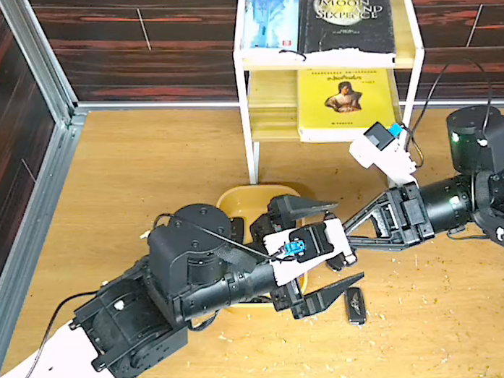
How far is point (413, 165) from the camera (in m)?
0.620
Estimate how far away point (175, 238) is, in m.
0.465
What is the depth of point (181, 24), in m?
1.076
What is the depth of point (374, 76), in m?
1.016
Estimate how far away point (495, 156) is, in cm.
54.4
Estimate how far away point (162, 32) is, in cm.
107.8
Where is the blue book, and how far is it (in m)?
(274, 11), 0.894 m
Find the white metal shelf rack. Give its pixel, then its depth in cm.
(267, 82), 107.6 cm
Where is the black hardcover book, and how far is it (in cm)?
(337, 12), 88.4 cm
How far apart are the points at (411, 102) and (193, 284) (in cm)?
54.3
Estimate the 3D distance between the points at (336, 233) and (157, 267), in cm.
16.9
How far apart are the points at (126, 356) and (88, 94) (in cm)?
93.4
